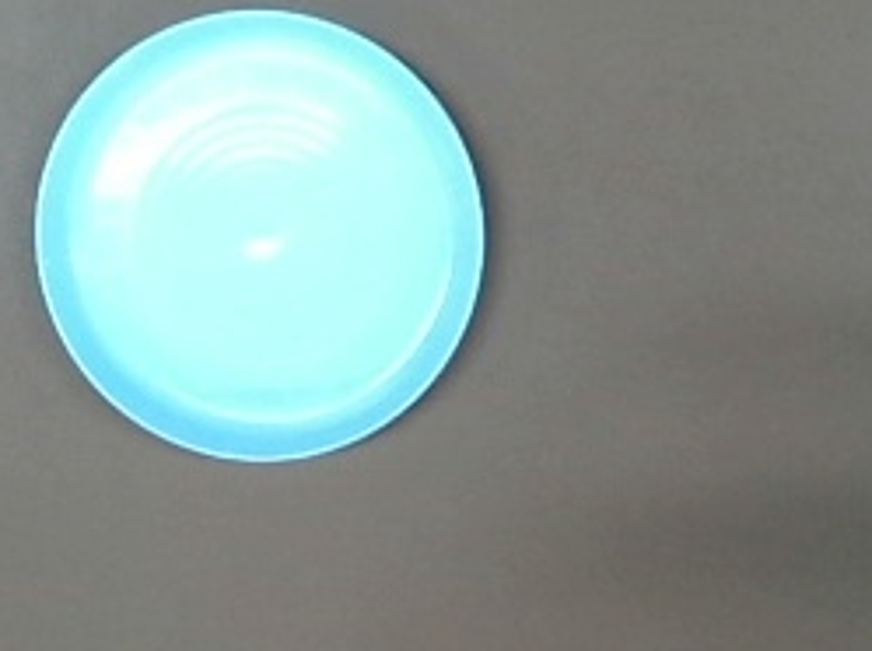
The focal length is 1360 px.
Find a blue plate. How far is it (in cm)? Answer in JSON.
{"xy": [260, 201], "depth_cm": 56.9}
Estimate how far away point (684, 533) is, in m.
0.589
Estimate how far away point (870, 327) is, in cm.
57.8
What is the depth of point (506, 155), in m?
0.572
